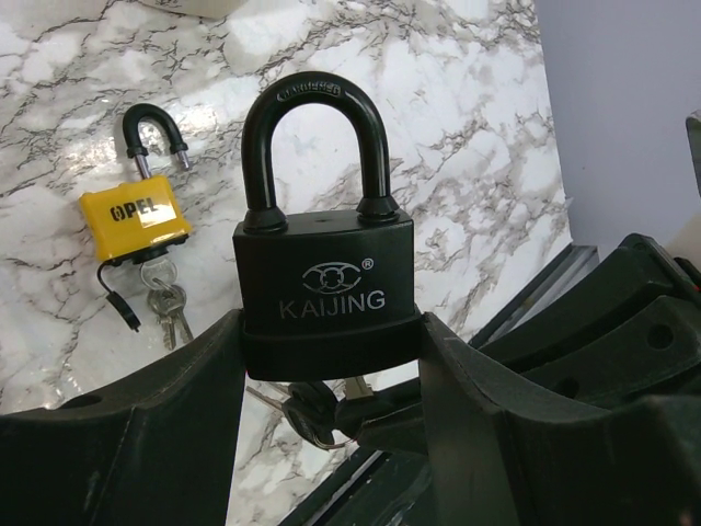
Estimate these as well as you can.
Q: Quick one: depth of the black padlock at 326,285?
A: 5 inches
B: 2 inches
A: A: 5 inches
Q: Is the yellow padlock at 134,215 less than 19 inches out from the lens?
A: No
B: Yes
A: B: Yes
Q: Say whether pixel 285,491 is located less than 8 inches from the camera that shot this.
A: No
B: Yes
A: A: No
Q: How far into the scene is pixel 515,114, counting from the camera?
A: 32 inches
B: 20 inches
A: B: 20 inches
Q: Which one's further back, pixel 584,18 or pixel 498,404?
A: pixel 498,404
B: pixel 584,18
A: B: pixel 584,18
